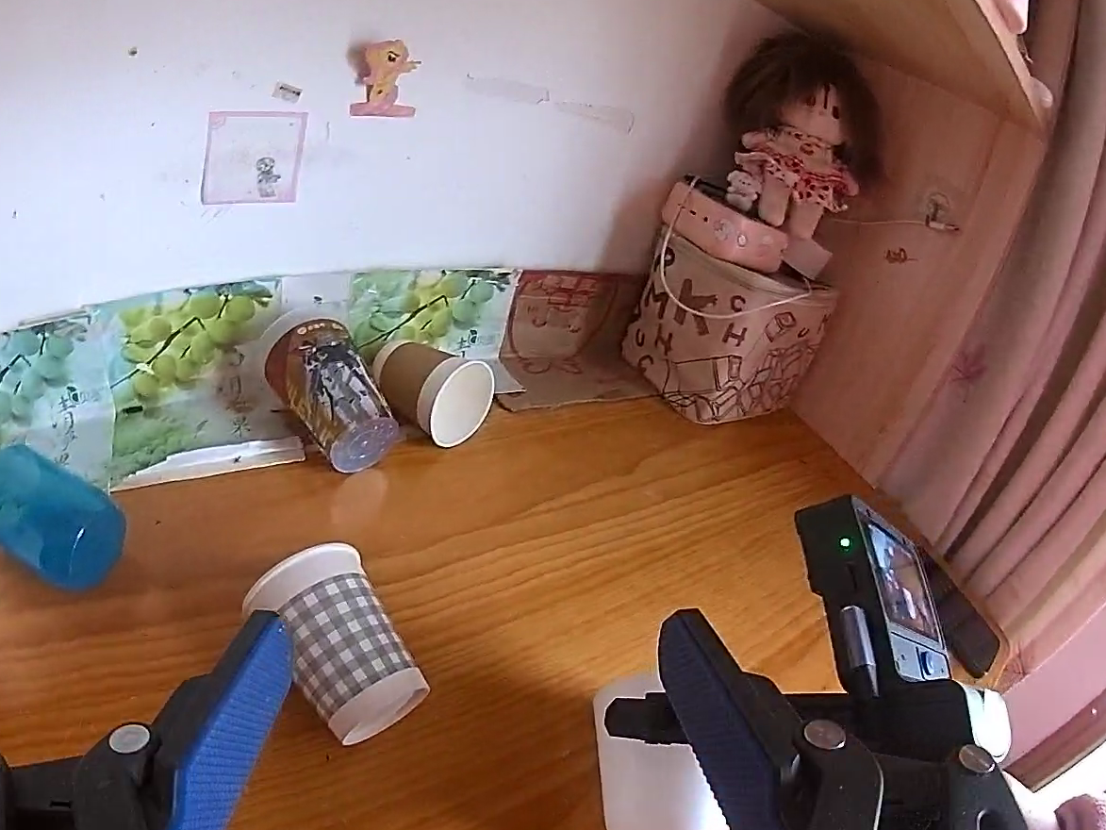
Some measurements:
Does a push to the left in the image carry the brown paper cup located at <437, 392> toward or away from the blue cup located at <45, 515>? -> toward
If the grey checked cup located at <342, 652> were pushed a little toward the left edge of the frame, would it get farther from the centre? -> yes
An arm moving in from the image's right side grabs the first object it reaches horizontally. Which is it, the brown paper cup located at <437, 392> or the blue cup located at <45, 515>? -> the brown paper cup
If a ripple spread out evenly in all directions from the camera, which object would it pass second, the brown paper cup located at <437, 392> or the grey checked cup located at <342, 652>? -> the brown paper cup
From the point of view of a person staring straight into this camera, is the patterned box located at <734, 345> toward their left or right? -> left
